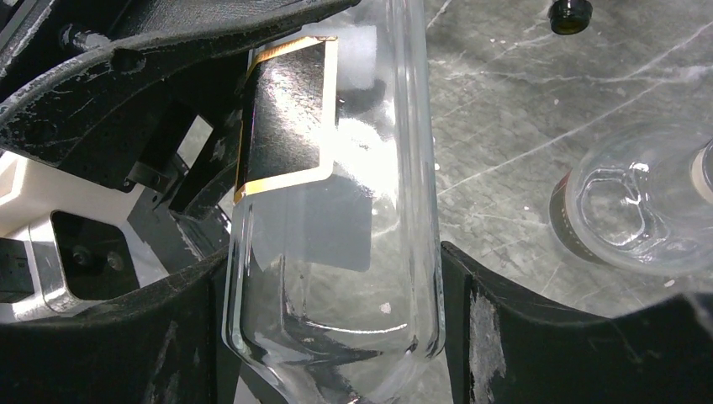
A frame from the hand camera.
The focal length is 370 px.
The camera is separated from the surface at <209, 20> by 118 millimetres.
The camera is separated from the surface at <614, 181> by 209 millimetres.
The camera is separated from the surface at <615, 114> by 336 millimetres.
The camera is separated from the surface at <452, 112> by 389 millimetres.
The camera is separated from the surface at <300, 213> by 107 millimetres.
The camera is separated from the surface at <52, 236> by 142 millimetres.
